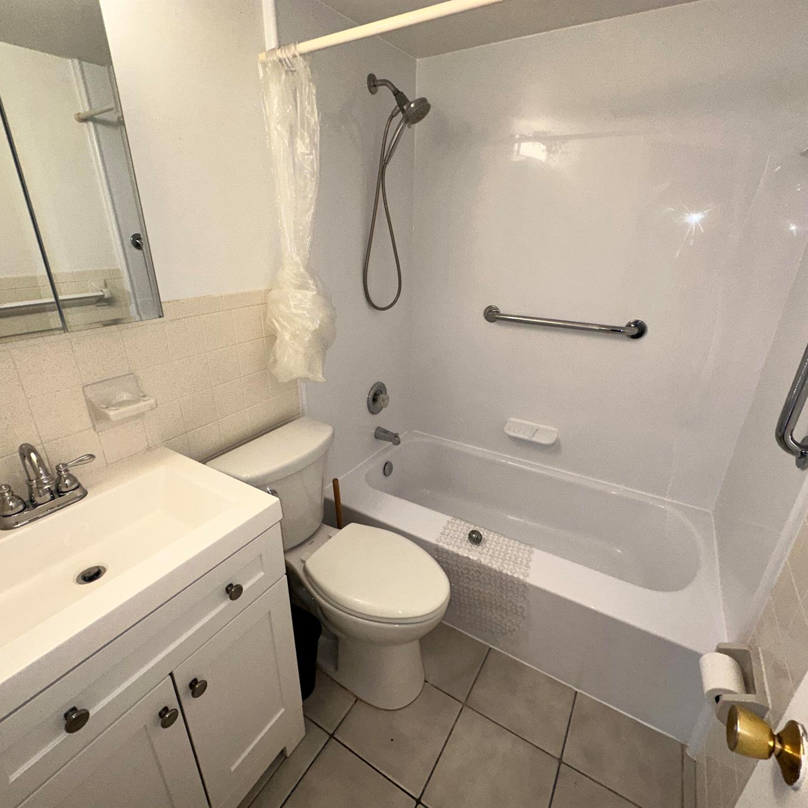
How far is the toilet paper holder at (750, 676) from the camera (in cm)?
97.7
